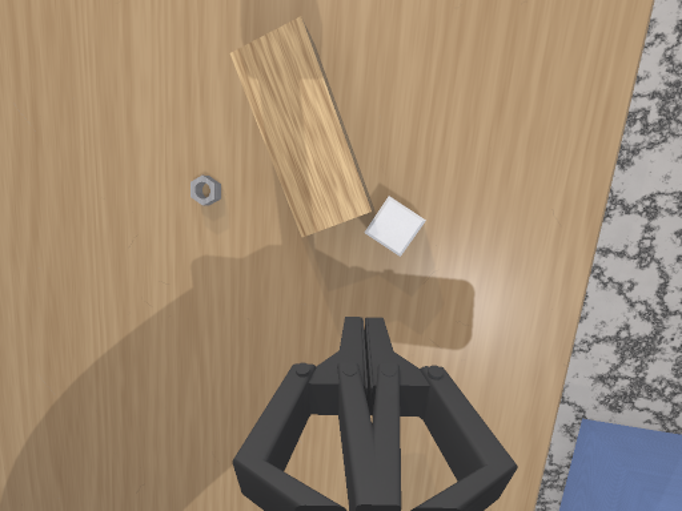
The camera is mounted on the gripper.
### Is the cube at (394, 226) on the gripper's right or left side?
Right.

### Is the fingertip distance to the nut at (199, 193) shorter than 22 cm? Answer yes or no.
Yes.

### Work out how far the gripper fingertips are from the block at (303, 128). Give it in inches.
3.4 in.

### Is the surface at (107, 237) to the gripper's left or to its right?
Left.

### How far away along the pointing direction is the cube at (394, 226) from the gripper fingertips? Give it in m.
0.028 m.

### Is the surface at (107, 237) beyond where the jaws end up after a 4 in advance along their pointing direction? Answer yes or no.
No.

